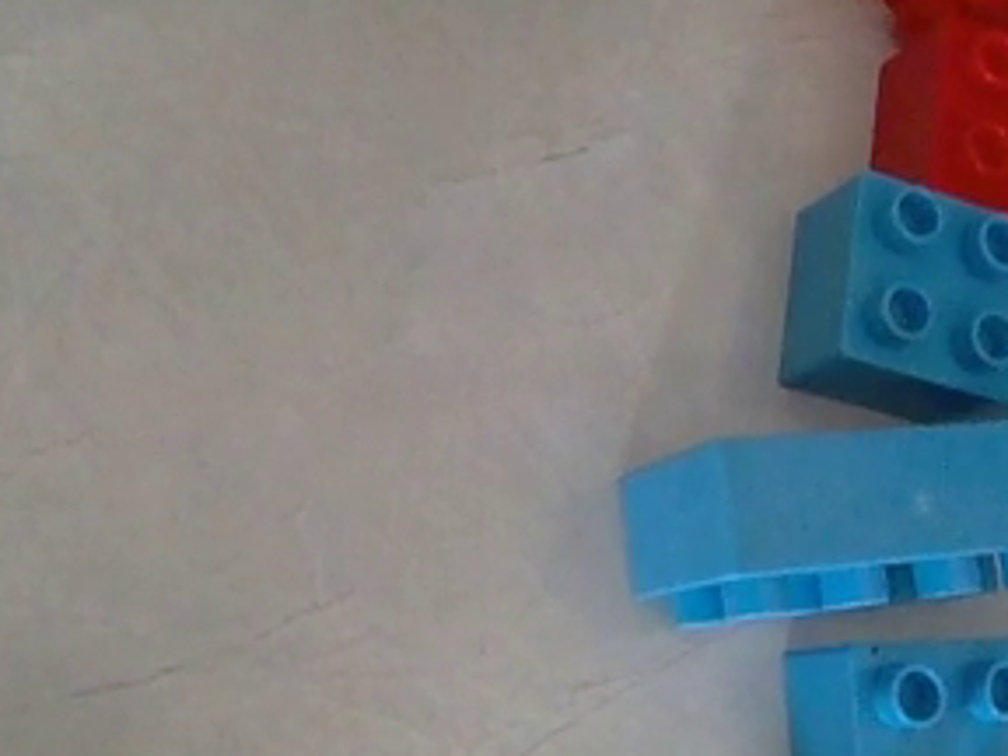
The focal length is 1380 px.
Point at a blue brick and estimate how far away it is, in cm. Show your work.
Location: (855, 516)
Edges: (854, 430), (870, 608)
Size in the image = √((870 - 854)² + (608 - 430)²) = 179 px
Actual size ≈ 2.5 cm
Distance from the camera = focal length × actual size / size in the image = 1380 × 2.5 / 179 = 19.3 cm
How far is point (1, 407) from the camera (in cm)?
18.9
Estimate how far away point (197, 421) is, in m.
0.197
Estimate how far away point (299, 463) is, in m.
0.200
